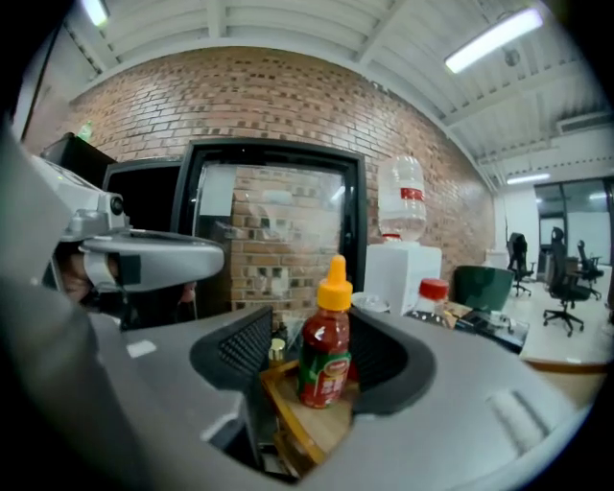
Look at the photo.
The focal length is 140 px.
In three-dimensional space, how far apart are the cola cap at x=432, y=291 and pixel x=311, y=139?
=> 89.8 cm
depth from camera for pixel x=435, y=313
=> 10.5 cm
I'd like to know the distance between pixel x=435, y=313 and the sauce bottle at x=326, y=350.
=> 11.0 cm
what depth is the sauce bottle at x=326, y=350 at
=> 10.5 cm
